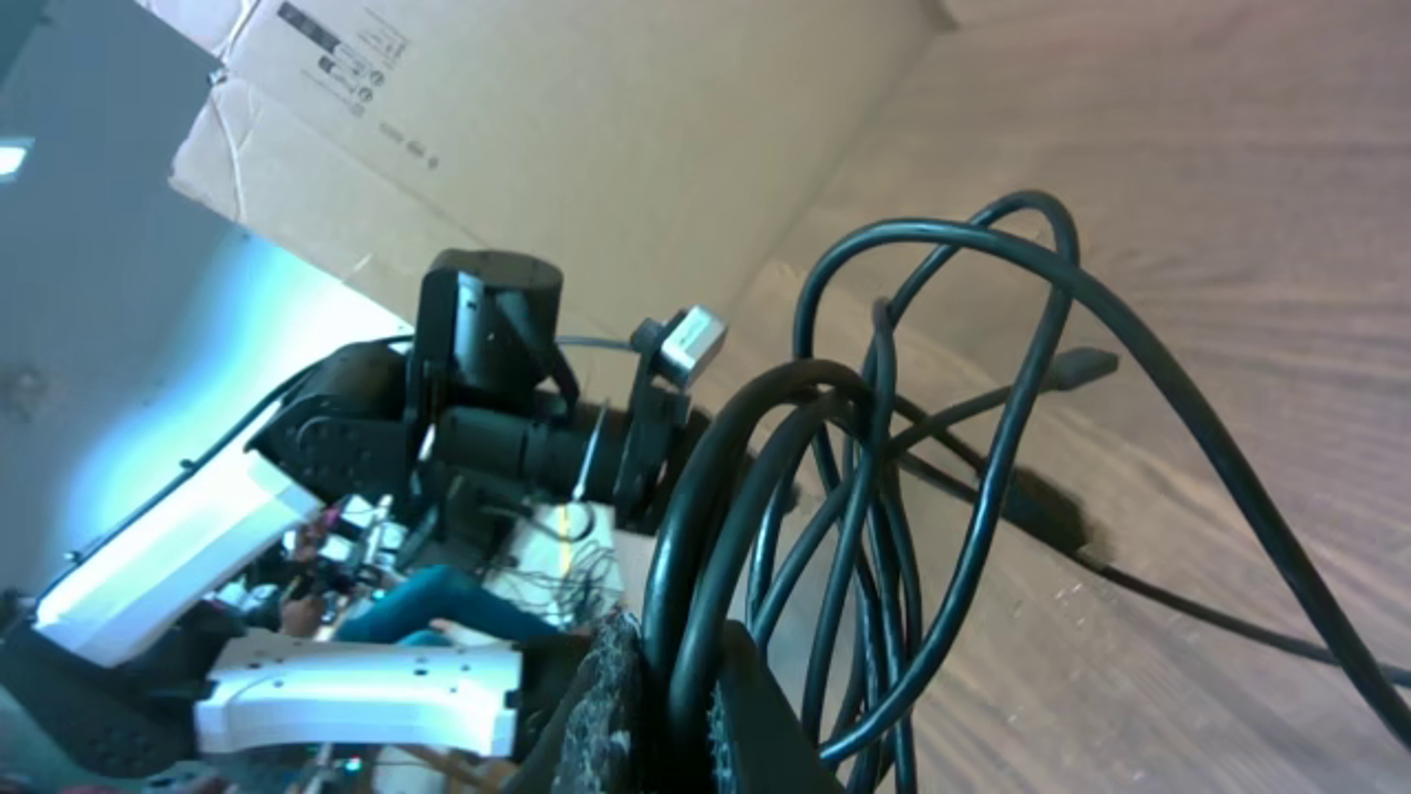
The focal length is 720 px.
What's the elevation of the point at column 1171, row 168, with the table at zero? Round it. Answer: 0 cm.
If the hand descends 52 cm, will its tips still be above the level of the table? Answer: Nope.
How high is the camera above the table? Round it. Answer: 37 cm.
